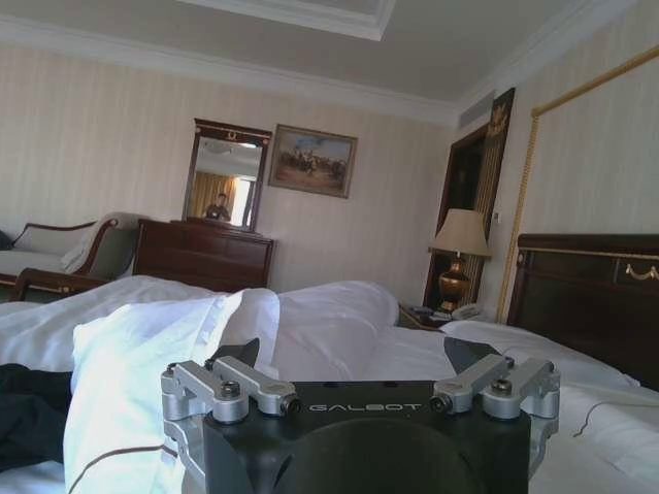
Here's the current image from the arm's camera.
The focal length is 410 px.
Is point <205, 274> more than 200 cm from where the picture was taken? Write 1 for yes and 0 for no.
1
